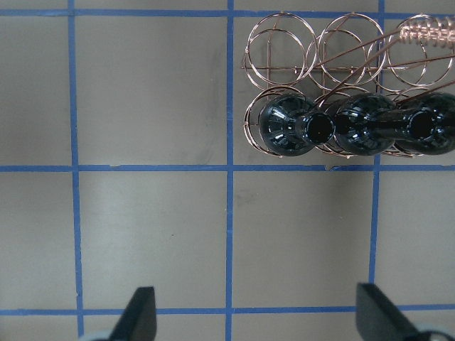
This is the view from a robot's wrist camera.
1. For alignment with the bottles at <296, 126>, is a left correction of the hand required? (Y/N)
N
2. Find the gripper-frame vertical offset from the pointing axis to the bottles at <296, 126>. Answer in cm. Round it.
up by 8
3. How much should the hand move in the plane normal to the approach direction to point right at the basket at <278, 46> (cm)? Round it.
right by 6 / up by 21
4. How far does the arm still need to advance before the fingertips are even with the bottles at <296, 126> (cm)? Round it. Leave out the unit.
16
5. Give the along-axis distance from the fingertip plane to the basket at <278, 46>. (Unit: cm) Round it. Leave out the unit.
38
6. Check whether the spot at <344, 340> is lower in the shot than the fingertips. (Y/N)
Y
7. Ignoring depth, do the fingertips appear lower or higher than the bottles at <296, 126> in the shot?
lower
